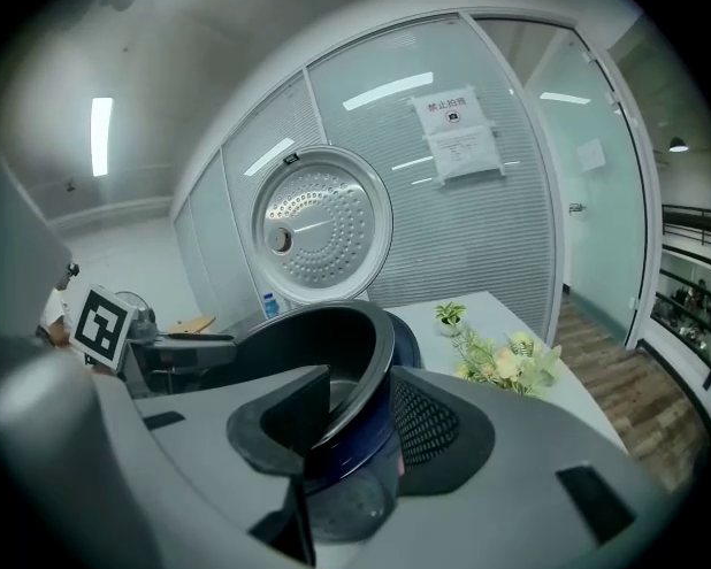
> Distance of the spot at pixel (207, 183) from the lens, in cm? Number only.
141.5
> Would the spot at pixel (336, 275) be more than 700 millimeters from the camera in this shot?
No.
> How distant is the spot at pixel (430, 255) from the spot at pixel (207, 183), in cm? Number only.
233.3
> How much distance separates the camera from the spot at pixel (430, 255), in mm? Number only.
859
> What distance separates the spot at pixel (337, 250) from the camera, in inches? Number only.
10.8
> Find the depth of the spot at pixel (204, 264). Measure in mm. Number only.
1901
